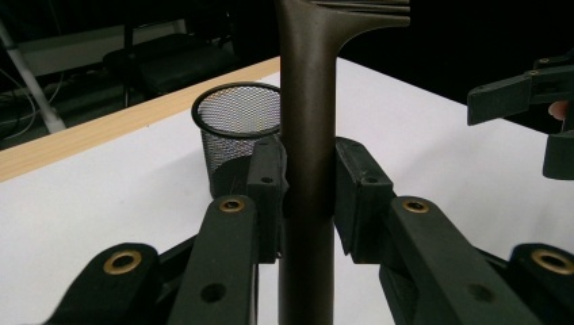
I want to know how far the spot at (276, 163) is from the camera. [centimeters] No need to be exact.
9 centimeters

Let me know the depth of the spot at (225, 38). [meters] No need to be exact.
1.26 meters

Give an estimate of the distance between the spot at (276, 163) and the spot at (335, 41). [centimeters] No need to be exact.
4 centimeters

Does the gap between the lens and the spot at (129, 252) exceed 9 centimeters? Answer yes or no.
no

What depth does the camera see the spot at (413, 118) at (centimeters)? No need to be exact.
43 centimeters

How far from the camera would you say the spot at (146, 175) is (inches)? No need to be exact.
13 inches

